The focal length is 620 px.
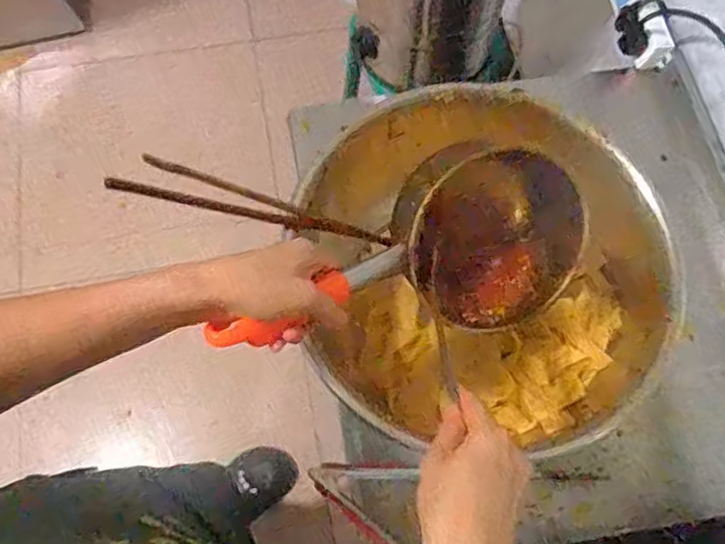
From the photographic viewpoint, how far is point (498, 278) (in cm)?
60.3

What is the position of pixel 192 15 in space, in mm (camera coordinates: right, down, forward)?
(-448, -675, 1633)

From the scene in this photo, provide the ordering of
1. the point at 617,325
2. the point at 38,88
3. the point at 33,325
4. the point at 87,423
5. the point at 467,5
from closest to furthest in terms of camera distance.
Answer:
the point at 33,325 < the point at 617,325 < the point at 467,5 < the point at 87,423 < the point at 38,88

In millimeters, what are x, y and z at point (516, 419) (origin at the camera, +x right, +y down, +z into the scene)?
(163, 156, 656)

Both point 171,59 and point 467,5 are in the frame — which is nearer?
point 467,5

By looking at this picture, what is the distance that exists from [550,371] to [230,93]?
1244mm

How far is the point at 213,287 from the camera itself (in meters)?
0.40

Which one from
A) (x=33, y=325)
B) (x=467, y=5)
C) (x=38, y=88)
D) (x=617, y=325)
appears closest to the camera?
(x=33, y=325)

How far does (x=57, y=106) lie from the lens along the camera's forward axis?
5.249 feet

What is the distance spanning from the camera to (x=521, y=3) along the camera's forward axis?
1289mm

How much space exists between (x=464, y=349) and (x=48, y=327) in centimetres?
44.0

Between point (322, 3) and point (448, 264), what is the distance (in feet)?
4.02

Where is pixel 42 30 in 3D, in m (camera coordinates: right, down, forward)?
(-0.798, -0.601, 1.553)

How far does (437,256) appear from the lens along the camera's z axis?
60.7 centimetres

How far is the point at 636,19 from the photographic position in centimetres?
86.7

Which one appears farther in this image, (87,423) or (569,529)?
(87,423)

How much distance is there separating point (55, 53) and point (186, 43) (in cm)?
32.2

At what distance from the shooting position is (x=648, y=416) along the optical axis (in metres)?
0.74

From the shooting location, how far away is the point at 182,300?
0.39 meters

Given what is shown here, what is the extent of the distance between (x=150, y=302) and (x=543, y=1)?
1167 mm

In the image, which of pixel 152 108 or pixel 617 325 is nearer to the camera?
pixel 617 325

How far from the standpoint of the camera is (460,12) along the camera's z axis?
0.94 meters

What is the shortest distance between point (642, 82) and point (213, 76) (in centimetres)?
110.6
